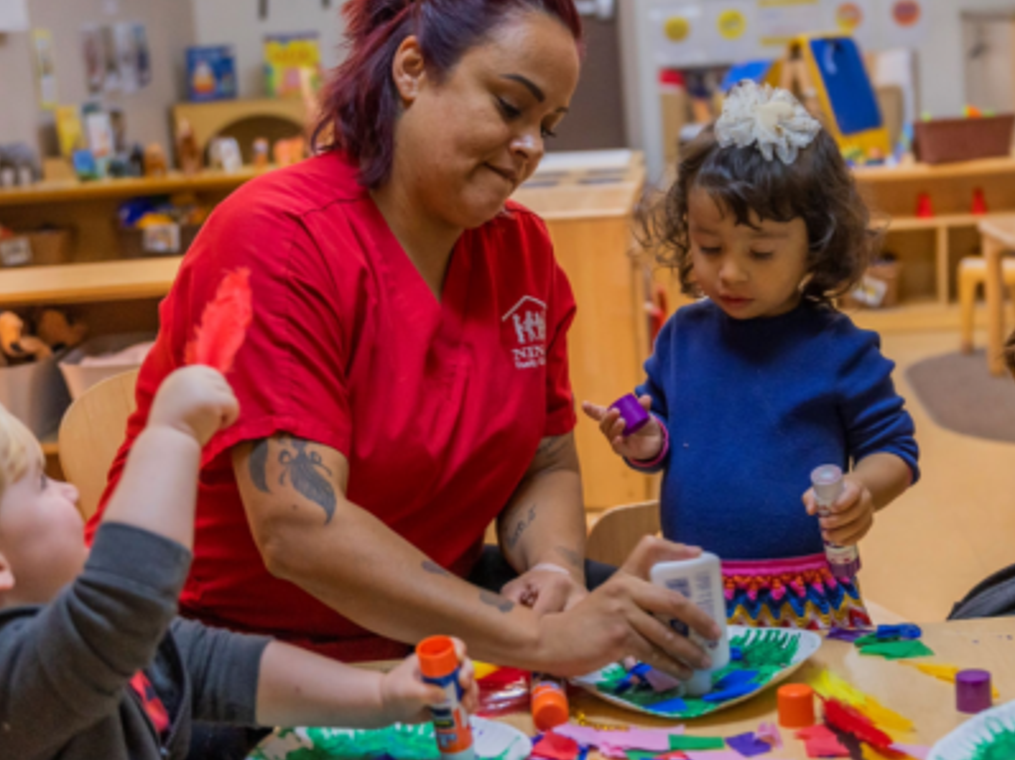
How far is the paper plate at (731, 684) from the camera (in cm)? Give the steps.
Opposite edges: (609, 702), (820, 636)
Actual size: about 20.8 cm
Size in the image = sqrt((820 - 609)^2 + (702 - 636)^2) = 221 px
Focal length: about 1390 px
Distance = focal length * actual size / size in the image = 1390 * 20.8 / 221 = 130.8 cm
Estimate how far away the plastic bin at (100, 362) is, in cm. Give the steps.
Opposite edges: (64, 380), (152, 336)
Actual size: about 22.7 cm
Size in the image = sqrt((152 - 64)^2 + (380 - 336)^2) = 98 px
Distance = focal length * actual size / size in the image = 1390 * 22.7 / 98 = 322.0 cm
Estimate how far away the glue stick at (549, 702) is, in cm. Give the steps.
Opposite edges: (544, 674), (544, 731)
Actual size: about 5.1 cm
Size in the image = 731 - 674 = 57 px
Distance = focal length * actual size / size in the image = 1390 * 5.1 / 57 = 124.4 cm
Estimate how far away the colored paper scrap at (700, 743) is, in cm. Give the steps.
Opposite edges: (668, 742), (725, 742)
Actual size: about 4.8 cm
Size in the image = 725 - 668 = 57 px
Distance = focal length * actual size / size in the image = 1390 * 4.8 / 57 = 117.1 cm
